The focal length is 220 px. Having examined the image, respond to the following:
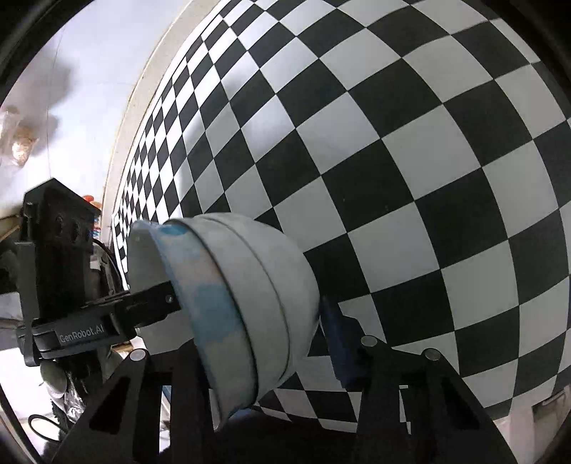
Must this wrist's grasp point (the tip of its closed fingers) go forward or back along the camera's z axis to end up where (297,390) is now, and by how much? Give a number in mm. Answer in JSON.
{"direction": "forward", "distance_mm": 43}

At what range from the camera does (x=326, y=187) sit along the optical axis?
0.420ft

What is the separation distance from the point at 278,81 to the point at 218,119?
72 millimetres

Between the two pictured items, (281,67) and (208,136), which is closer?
(281,67)

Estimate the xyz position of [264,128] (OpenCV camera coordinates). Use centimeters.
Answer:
(-1.5, -8.5, 14.9)

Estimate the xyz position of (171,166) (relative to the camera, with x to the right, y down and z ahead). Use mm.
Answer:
(-145, -98, 246)

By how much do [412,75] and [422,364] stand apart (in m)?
0.141

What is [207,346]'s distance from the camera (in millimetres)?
66

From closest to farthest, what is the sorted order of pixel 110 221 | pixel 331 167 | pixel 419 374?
1. pixel 419 374
2. pixel 331 167
3. pixel 110 221

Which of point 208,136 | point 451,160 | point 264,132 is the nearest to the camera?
point 451,160

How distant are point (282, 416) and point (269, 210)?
0.740 feet

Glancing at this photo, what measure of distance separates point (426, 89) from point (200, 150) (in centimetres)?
20.3

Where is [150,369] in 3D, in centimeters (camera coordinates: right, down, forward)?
(-5.1, 4.8, 6.3)

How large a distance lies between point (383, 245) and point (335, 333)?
55 millimetres

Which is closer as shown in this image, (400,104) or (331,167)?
(400,104)

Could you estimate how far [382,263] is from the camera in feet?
0.374

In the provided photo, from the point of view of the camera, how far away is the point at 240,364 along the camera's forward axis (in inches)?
2.94

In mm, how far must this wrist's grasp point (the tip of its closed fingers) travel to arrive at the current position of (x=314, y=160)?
89

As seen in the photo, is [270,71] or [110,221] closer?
[270,71]

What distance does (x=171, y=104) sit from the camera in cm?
23.5

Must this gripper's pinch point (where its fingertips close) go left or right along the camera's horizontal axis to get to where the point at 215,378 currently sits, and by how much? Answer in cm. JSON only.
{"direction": "left", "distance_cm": 2.5}

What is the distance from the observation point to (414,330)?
0.105 metres

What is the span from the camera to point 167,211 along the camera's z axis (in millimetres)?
266

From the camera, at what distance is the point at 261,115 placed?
14.8 cm

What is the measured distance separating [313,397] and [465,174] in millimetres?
202

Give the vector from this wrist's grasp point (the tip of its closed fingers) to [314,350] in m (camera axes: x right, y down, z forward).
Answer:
(0.022, 0.045, 0.022)

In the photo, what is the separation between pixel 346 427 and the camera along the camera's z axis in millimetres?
145
